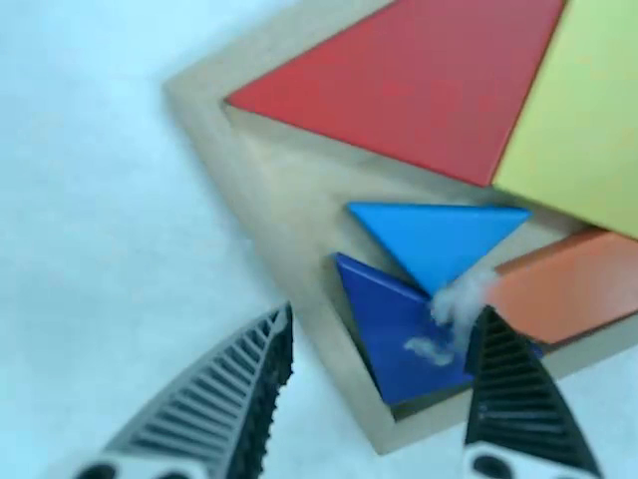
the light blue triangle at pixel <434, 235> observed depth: 125 mm.
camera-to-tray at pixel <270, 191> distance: 126 mm.
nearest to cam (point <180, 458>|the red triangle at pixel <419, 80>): Point <180, 458>.
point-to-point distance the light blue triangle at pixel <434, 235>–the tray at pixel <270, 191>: 47 mm.
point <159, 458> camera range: 76 mm.
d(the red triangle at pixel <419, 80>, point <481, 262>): 55 mm.
